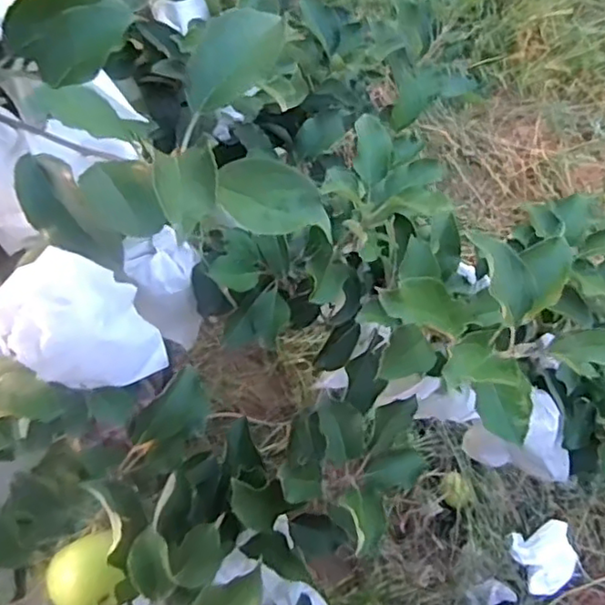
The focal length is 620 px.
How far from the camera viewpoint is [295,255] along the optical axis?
601mm

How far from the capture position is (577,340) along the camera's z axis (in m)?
0.410

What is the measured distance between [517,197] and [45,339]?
1.343 meters

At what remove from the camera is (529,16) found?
1.623 metres

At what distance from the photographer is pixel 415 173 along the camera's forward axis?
0.550 meters

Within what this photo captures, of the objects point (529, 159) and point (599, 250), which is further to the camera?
point (529, 159)

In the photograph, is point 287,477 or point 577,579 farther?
point 577,579

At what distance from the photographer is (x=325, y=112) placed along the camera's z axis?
68.9 cm

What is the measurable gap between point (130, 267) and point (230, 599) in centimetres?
30.0

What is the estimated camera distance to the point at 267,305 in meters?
0.572

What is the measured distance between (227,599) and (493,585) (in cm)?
90.4

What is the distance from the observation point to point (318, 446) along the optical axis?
522 millimetres

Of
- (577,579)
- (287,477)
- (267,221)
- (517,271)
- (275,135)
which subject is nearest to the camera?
(267,221)

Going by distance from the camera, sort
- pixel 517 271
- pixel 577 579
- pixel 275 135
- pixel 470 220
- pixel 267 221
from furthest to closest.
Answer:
1. pixel 470 220
2. pixel 577 579
3. pixel 275 135
4. pixel 517 271
5. pixel 267 221

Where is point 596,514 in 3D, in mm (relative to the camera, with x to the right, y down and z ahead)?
(586, 422, 1201)

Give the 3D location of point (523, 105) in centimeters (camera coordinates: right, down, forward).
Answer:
(61.2, -54.6, 164.3)

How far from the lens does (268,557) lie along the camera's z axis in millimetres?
507

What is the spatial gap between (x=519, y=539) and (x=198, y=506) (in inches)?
34.01

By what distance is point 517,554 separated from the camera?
1.143 meters

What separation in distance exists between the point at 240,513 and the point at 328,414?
101mm

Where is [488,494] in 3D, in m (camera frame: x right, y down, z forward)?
(0.368, 0.377, 1.204)

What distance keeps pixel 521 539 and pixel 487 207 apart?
80.6 centimetres

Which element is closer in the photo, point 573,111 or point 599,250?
point 599,250
